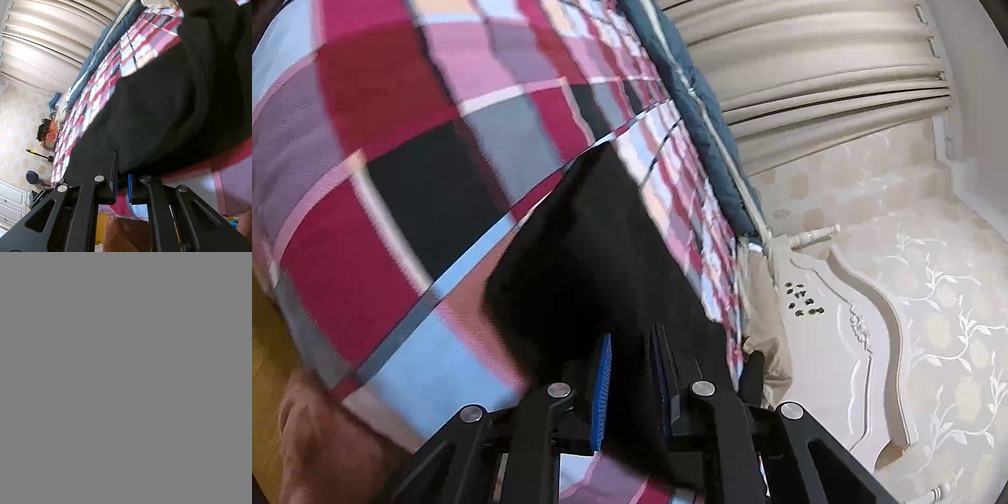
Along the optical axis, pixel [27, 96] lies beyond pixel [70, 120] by 0.98 metres.
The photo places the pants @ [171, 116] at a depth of 0.12 metres.
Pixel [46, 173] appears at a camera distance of 1.71 metres.
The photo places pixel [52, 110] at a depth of 1.97 metres.
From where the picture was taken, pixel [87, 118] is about 0.49 metres away.
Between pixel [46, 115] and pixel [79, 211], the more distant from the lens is pixel [46, 115].
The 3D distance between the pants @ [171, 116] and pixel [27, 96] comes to 2.93 metres.
